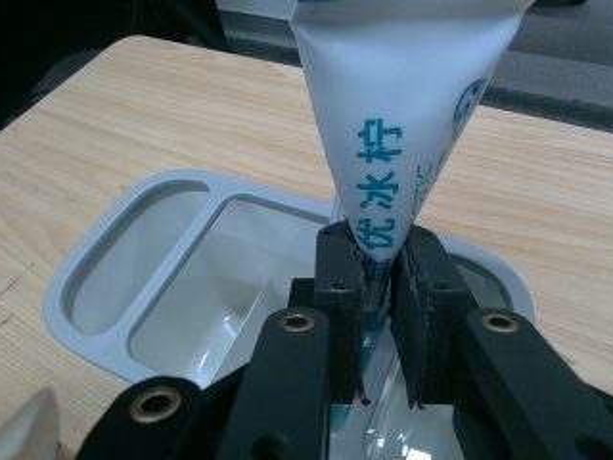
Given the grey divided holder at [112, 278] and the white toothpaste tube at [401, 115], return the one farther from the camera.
The grey divided holder.
